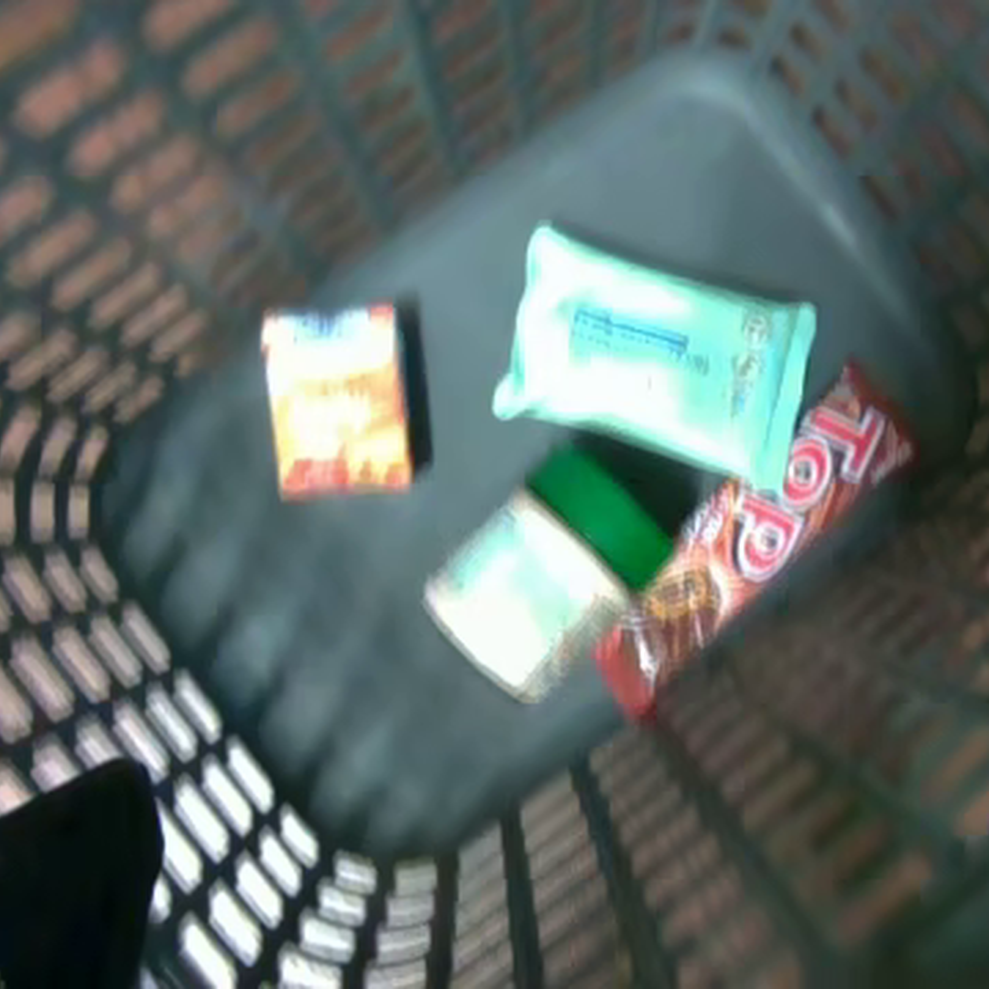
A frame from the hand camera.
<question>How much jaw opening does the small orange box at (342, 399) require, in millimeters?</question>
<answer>68</answer>
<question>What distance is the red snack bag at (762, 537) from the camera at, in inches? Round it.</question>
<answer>15</answer>
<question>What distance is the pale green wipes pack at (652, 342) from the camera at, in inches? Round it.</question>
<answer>15</answer>
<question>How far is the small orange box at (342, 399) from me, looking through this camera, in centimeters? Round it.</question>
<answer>37</answer>
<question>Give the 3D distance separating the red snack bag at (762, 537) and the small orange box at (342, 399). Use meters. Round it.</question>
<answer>0.19</answer>
